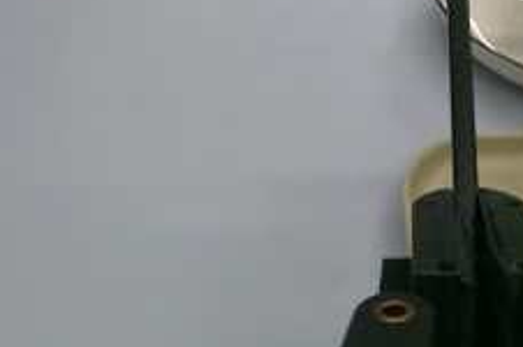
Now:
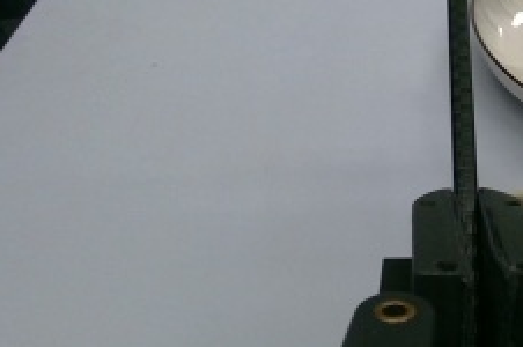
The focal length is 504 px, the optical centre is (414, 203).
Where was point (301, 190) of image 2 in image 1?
[274, 137]
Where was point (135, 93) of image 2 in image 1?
[111, 52]
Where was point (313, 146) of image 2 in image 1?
[285, 100]
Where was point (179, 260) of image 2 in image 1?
[158, 196]
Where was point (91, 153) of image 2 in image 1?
[69, 104]
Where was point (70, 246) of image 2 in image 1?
[51, 185]
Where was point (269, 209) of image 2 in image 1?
[243, 153]
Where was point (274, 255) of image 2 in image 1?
[248, 192]
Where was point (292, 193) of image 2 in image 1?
[265, 139]
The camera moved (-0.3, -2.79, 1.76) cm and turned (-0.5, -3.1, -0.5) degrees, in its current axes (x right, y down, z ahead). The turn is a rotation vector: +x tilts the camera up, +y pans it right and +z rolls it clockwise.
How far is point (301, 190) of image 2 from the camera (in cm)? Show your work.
Same point in image 1: (274, 137)
Lens distortion: small
Without the rotation = (274, 137) rotated by (0.5, 3.1, 0.5) degrees = (303, 132)
Disparity in y = 132 - 190 = -58 px
Pixels from centre = 132 - 203 = -71 px
Depth = (focal length × move down - pixels from centre × move ahead) / disparity = (504 × (-2.79) - (-71) × 1.76) / (-58) = (-1406.16 - (-124.96)) / (-58) = -1281.2 / (-58) = 22.1 cm
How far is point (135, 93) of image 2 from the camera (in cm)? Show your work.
Same point in image 1: (111, 52)
Lens distortion: small
Without the rotation = (111, 52) rotated by (0.5, 3.1, 0.5) degrees = (148, 49)
Disparity in y = 49 - 93 = -44 px
Pixels from centre = 49 - 203 = -154 px
Depth = (focal length × move down - pixels from centre × move ahead) / disparity = (504 × (-2.79) - (-154) × 1.76) / (-44) = (-1406.16 - (-271.04)) / (-44) = -1135.12 / (-44) = 25.8 cm
